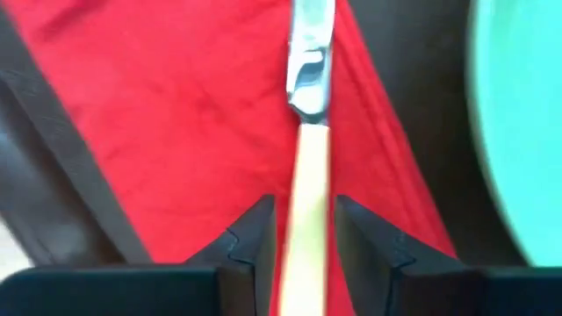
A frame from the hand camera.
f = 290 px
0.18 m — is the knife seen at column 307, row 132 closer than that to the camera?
yes

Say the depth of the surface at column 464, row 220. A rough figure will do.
12 cm

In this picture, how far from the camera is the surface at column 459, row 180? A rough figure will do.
12 cm

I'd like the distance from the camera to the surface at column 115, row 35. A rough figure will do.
11 cm

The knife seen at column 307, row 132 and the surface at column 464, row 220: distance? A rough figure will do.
8 cm

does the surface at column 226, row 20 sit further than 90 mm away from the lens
yes

